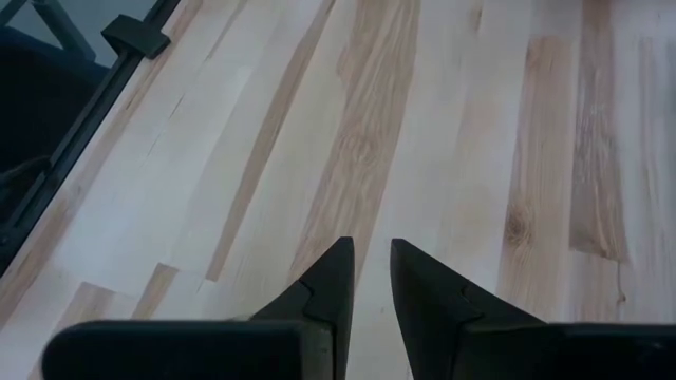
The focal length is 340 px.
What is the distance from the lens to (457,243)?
0.234 meters

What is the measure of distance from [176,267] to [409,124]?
19.9 cm

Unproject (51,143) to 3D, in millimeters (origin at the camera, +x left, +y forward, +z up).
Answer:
(228, 269, 40)

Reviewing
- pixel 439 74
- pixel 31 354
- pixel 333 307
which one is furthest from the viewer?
pixel 439 74

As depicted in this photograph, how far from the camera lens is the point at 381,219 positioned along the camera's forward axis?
0.793 ft

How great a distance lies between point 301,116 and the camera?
10.80 inches

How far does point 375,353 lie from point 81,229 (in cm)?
22.0

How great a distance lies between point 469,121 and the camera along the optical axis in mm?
270

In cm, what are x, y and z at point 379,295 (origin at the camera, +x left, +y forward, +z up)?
(-2.6, 22.3, -6.6)

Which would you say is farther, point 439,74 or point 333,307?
point 439,74

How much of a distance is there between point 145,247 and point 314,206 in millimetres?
120

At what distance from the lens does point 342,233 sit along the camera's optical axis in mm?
238

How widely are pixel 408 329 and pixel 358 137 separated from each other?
0.641 feet

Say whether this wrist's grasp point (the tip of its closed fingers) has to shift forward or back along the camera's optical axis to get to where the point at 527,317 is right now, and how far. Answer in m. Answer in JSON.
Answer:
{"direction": "back", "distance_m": 0.047}

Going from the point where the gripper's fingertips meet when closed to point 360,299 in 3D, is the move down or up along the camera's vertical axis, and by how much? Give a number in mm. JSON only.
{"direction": "down", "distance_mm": 49}

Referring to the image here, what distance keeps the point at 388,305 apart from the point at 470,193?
0.326ft

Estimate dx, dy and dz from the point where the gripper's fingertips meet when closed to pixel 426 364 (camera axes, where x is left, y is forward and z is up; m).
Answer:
(-0.009, -0.033, -0.019)

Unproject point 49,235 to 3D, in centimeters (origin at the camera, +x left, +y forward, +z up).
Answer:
(20.6, 24.1, -3.0)

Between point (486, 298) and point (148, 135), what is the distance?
10.97 inches

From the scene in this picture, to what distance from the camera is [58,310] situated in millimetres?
222

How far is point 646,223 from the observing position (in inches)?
9.35

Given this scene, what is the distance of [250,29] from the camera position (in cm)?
31.0

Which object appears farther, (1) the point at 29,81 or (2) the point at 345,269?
(1) the point at 29,81

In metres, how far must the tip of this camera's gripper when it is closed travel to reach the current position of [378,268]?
0.125

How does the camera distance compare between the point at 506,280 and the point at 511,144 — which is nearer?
the point at 506,280

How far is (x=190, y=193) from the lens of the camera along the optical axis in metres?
0.251

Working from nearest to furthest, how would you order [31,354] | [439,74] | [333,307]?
[333,307]
[31,354]
[439,74]
